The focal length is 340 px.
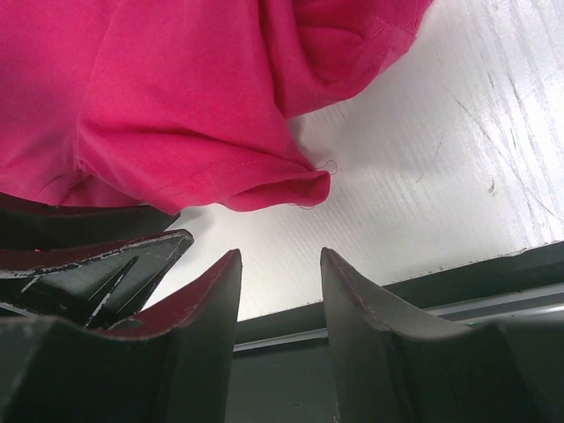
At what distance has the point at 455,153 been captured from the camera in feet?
0.551

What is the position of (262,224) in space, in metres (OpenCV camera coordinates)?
(-0.014, 0.005, 0.232)

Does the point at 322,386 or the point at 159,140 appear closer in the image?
the point at 159,140

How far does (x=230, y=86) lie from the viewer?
167 millimetres

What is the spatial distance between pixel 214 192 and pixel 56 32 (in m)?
0.135

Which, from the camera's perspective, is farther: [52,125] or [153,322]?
[52,125]

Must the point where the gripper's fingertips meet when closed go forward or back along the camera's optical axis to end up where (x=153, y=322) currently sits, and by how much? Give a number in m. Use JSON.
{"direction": "back", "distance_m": 0.077}

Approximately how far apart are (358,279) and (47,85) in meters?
0.241

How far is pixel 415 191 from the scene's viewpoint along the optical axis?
0.184 meters

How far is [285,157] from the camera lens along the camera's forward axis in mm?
181

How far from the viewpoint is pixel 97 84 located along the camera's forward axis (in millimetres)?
205

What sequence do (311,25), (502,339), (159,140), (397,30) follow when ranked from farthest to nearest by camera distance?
(159,140) > (311,25) > (397,30) > (502,339)

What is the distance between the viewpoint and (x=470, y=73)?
15.0 centimetres

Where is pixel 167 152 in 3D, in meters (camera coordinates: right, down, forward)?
(-0.068, -0.038, 0.203)

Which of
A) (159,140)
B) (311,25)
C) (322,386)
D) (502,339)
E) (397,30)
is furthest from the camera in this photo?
(322,386)

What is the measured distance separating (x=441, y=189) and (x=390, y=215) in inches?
1.21

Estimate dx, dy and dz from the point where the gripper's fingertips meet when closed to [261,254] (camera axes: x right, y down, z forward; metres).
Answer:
(-0.014, 0.010, 0.096)

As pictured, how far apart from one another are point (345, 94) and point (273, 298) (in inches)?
6.73

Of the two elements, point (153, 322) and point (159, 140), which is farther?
point (159, 140)

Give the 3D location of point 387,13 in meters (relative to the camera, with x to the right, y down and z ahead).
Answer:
(0.039, -0.075, 0.126)

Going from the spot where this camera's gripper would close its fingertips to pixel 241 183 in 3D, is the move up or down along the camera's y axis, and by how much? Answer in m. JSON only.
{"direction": "up", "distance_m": 0.035}

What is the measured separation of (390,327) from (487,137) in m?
0.130

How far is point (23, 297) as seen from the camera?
0.175 meters

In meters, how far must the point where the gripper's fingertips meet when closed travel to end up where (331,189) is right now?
0.069

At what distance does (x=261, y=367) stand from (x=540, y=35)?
0.294 meters

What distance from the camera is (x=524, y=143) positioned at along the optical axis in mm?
155

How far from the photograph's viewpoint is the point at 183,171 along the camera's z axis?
205mm
